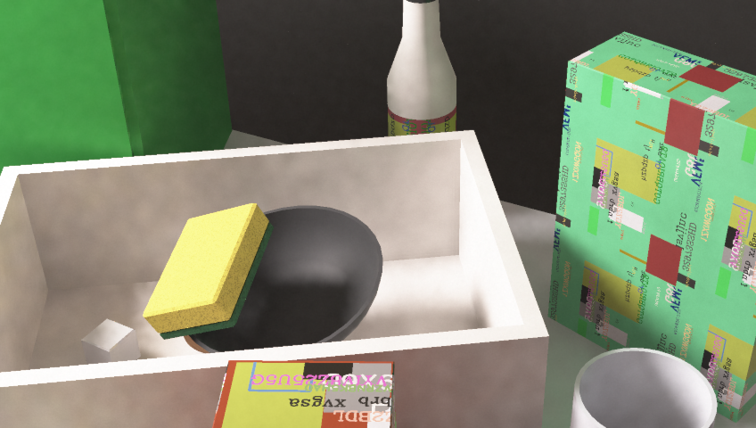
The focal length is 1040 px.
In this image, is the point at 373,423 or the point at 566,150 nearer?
the point at 373,423

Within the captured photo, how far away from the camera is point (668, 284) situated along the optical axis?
73.4cm

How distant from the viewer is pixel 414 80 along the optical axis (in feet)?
2.856

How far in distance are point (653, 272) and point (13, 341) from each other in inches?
18.51

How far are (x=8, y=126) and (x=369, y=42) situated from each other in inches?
21.67

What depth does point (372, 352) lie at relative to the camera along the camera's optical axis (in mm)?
637

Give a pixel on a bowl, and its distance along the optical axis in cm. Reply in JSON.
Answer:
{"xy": [306, 283], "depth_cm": 80.5}

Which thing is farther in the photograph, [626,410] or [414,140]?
[414,140]

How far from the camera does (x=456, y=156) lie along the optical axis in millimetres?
856

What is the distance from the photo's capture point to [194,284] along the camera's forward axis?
715 millimetres

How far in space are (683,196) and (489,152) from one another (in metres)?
0.599

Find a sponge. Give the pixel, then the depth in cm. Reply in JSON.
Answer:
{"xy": [209, 272], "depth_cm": 71.7}

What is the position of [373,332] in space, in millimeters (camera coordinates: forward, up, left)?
(831, -94, 3)

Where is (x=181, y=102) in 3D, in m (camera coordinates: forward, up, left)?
(0.935, 0.100, 0.176)

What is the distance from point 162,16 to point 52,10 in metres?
0.117

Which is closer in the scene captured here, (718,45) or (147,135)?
(147,135)

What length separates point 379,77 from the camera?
4.289 feet

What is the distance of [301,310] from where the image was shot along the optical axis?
784 millimetres

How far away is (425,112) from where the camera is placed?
88.2 centimetres
